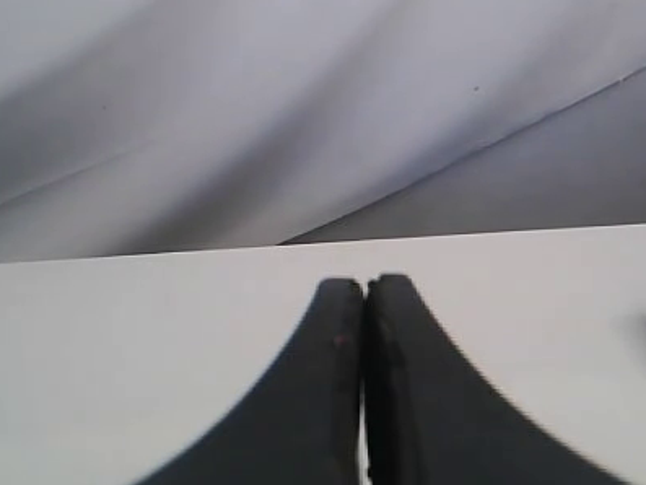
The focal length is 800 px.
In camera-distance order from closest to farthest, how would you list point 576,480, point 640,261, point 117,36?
point 576,480 → point 640,261 → point 117,36

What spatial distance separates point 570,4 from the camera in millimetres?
909

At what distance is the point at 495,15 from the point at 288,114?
27.1cm

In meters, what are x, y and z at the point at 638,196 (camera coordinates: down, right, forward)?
(-0.059, 0.407, 1.021)

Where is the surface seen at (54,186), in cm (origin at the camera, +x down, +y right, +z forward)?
(-6.8, -31.9, 97.1)

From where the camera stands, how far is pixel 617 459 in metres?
0.443

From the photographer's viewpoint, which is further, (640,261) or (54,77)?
(54,77)

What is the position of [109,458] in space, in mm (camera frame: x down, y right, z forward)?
(120, -120, 479)

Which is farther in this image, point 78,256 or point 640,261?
point 78,256

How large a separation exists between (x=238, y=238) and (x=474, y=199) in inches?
11.88

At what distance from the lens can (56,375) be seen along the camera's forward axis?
559 millimetres

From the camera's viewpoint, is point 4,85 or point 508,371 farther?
point 4,85

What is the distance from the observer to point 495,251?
670 mm

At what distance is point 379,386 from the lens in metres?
0.097

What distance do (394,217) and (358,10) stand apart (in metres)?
0.266

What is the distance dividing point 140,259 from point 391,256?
21.8cm

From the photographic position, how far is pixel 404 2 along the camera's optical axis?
0.899 meters

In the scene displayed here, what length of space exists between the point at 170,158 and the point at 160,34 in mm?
148

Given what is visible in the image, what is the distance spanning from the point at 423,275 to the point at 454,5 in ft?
1.329

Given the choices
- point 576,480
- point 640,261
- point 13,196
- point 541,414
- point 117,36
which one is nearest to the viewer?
point 576,480

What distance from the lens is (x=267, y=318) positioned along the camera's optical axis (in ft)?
1.971

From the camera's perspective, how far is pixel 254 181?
3.214ft

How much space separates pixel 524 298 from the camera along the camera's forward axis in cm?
60.0
